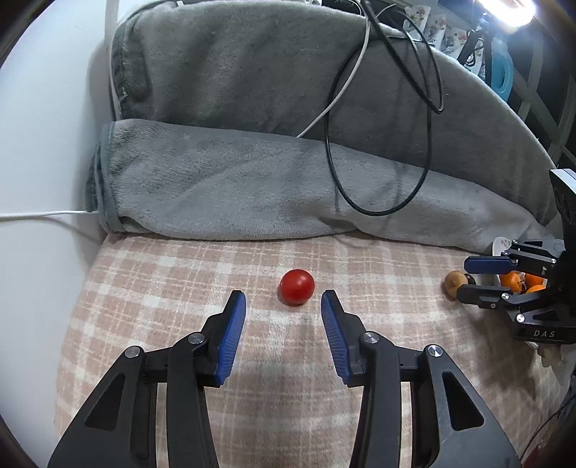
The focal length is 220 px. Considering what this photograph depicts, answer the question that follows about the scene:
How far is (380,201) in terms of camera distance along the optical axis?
181 millimetres

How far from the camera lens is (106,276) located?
14.5cm

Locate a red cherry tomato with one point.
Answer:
[296, 286]

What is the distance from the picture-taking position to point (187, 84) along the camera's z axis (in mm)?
146

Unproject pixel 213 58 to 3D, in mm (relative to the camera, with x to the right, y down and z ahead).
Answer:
(-58, -150, 131)

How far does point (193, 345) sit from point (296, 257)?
0.405 ft

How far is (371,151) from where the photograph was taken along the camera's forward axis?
7.76 inches

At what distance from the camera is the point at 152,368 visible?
62mm

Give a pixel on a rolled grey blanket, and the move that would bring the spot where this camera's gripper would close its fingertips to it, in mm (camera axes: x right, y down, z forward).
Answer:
(252, 187), offset (-25, -77, 47)

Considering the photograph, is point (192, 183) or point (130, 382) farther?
point (192, 183)

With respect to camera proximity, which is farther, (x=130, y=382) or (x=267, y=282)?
(x=267, y=282)

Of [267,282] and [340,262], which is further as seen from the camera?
[340,262]

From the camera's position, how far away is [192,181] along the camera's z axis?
17.2cm

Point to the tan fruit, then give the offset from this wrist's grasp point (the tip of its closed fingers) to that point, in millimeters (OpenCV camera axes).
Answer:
[454, 282], offset (168, 7, 35)

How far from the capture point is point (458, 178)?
0.21 meters

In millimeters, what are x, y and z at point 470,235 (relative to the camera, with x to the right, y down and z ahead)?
(233, -5, 203)

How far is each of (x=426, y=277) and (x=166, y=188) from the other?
10.19 inches

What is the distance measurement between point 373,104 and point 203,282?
21.0 centimetres

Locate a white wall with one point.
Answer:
(40, 144)

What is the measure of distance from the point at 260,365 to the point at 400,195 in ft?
0.59

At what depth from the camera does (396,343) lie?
0.471 feet
